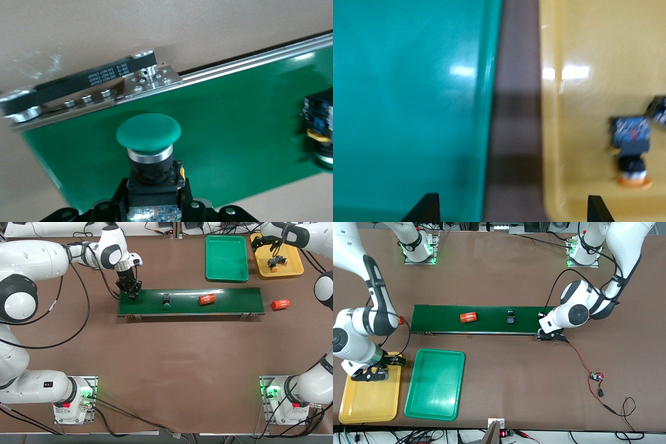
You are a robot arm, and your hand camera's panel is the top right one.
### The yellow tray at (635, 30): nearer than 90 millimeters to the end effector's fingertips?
No

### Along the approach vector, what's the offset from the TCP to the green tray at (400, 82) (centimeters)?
Roughly 12.4 centimeters

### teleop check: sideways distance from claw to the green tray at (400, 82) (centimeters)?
13.3 centimeters left

